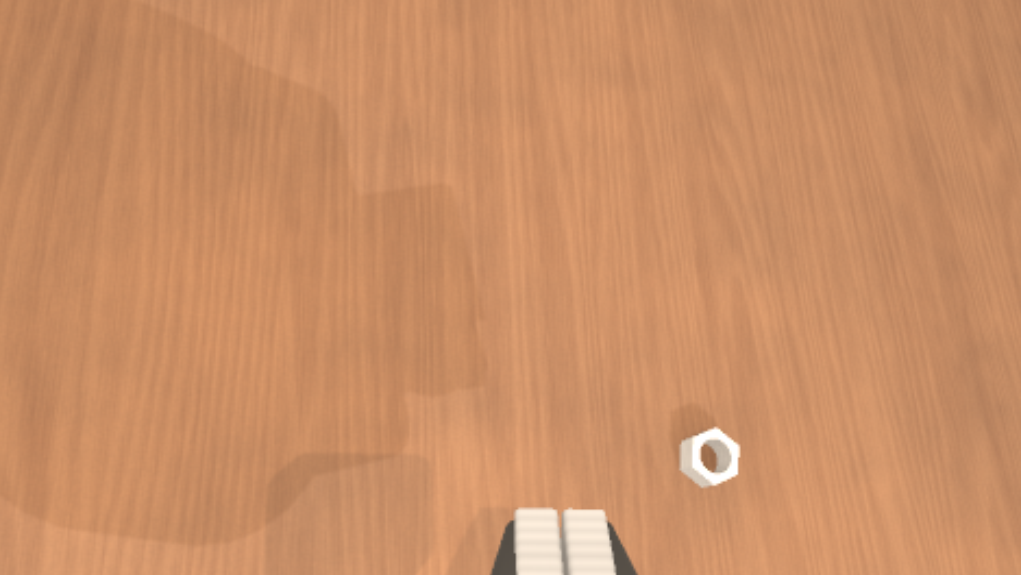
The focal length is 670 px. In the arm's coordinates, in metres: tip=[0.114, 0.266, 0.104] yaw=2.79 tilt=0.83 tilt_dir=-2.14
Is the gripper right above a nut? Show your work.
Nut: at (723, 456)
Going straight down, the gripper lands at: (505, 545)
Offset right in the image ≈ 0.058 m
Offset up in the image ≈ 0.022 m
Image right, in the arm's axes = (cos(yaw), sin(yaw)) = (cos(2.79), sin(2.79)) = (-0.939, 0.344)
Image up, in the arm's axes = (-sin(yaw), cos(yaw)) = (-0.344, -0.939)
Move = offset right × image right + offset up × image up = 0.058 × (-0.939, 0.344) + 0.022 × (-0.344, -0.939) = (-0.062, -0.001) m
Goal = tip + move = (0.114, 0.266) + (-0.062, -0.001) = (0.052, 0.265) m
Length of the move = √((-0.062)² + (-0.001)²) = 0.062 m
Lined up (within 0.02 m)? 0.062 ≥ 0.02, so no
